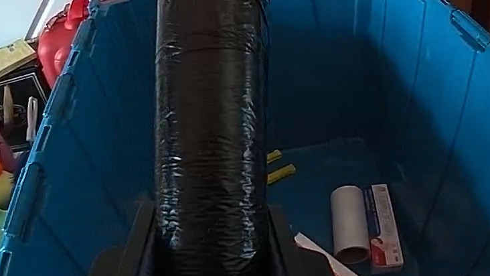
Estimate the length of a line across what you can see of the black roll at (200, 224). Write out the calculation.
Actual span ≈ 3.1 cm
Endpoints: (154, 224), (270, 224)
Span in the image = 270 - 154 = 116 px
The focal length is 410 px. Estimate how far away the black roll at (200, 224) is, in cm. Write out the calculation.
Distance from the camera = focal length * actual span / span in the image = 410 * 3.1 / 116 = 11.0 cm
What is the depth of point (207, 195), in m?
0.104
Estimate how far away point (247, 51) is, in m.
0.112
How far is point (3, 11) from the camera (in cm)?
67.2
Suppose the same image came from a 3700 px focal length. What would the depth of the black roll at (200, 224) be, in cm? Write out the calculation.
Distance from the camera = focal length * actual span / span in the image = 3700 * 3.1 / 116 = 98.9 cm
